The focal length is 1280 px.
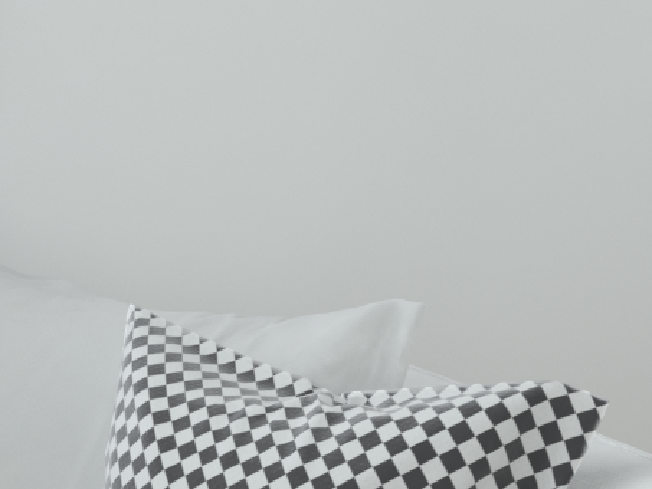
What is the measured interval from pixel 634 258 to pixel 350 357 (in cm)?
89

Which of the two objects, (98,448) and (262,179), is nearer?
(98,448)

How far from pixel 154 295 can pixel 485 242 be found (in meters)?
0.50

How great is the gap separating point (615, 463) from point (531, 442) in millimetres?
72

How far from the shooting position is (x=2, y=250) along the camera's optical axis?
172cm

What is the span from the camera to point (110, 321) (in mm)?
1318

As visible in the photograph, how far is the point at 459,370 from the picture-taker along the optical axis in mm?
1909

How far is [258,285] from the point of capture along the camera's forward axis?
182 cm

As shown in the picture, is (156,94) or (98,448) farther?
(156,94)

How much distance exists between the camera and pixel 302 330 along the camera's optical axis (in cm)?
125

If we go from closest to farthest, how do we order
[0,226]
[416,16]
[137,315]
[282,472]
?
1. [282,472]
2. [137,315]
3. [0,226]
4. [416,16]

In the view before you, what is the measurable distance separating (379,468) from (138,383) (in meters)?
0.24

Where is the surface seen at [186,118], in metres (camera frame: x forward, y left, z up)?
(1.78, 0.20, 0.18)

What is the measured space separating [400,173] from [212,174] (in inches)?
11.0

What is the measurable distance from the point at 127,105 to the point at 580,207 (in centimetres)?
69

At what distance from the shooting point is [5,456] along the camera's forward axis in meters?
1.23

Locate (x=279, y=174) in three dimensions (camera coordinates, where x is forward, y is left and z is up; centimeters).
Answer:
(182, 7, 10)

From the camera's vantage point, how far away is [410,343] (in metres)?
1.22

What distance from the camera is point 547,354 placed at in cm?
195

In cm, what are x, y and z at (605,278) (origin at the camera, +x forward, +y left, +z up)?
(197, -41, -5)

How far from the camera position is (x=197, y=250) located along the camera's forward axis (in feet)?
5.89

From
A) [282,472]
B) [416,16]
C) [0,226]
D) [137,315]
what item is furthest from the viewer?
[416,16]

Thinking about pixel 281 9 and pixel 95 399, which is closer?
pixel 95 399
